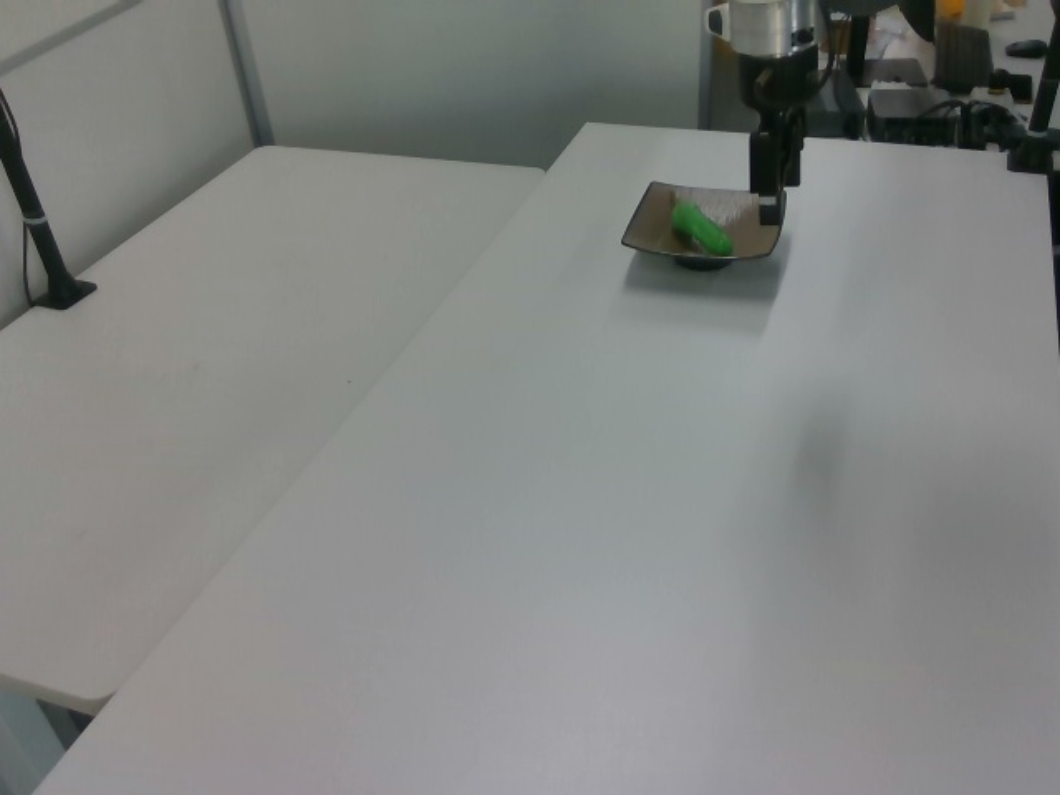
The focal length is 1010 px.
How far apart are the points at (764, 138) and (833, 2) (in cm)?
15.8
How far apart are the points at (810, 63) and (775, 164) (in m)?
0.098
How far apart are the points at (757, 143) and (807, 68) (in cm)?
8.2
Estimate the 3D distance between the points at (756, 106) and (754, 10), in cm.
9.4
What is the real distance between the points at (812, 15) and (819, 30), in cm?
2.0
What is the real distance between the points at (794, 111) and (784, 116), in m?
0.045
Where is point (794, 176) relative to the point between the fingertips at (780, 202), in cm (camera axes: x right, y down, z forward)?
2.0, -3.3, 2.3
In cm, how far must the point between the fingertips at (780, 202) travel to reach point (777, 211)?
5.2
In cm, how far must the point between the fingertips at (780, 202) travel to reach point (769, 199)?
5.7
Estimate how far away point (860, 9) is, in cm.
82.5
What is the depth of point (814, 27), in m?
0.932
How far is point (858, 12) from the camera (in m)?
0.832
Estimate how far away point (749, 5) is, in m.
0.924
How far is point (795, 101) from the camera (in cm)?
97.0
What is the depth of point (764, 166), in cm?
97.7
